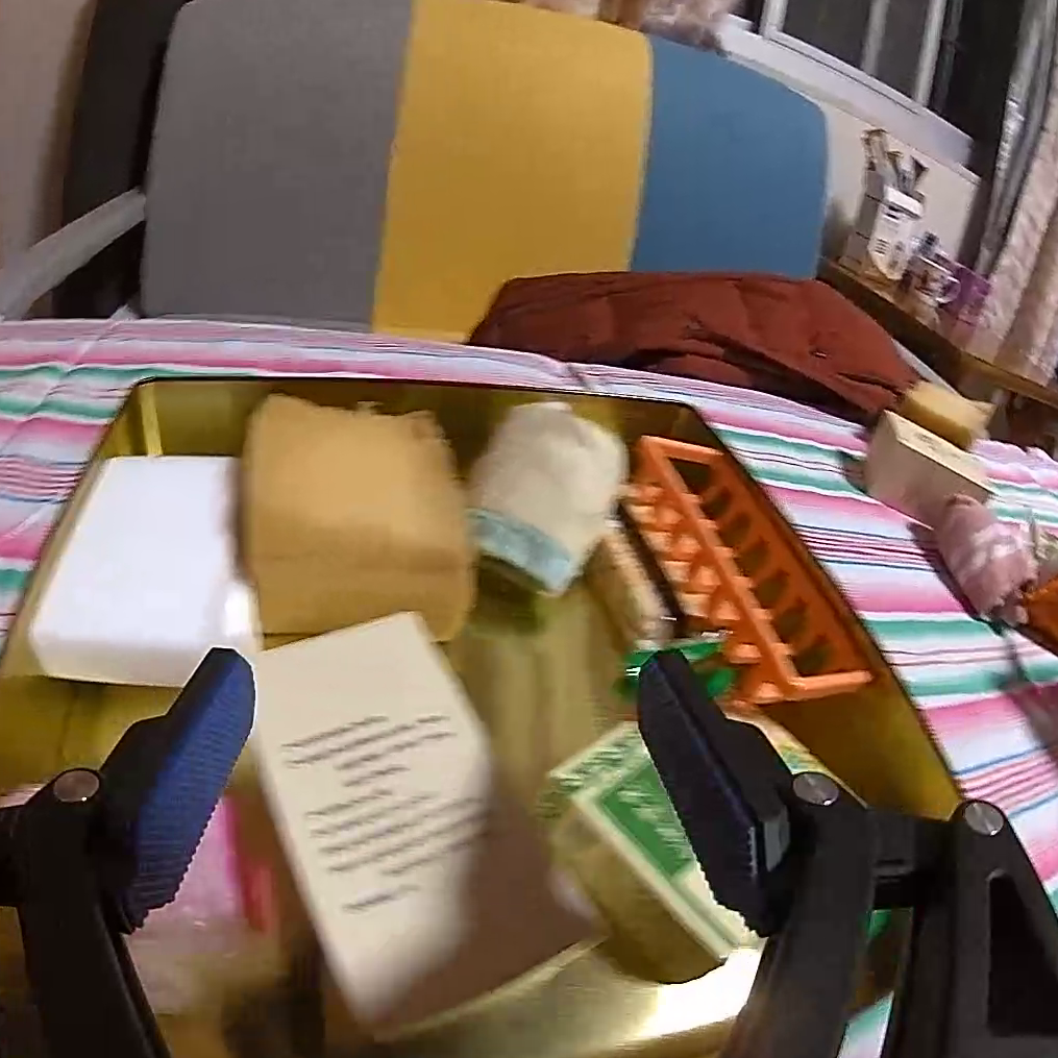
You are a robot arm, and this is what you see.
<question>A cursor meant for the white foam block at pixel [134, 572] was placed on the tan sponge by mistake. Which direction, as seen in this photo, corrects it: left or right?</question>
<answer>left</answer>
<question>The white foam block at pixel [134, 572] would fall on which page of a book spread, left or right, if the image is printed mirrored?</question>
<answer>right</answer>
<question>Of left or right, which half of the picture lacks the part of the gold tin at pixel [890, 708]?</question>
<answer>left</answer>
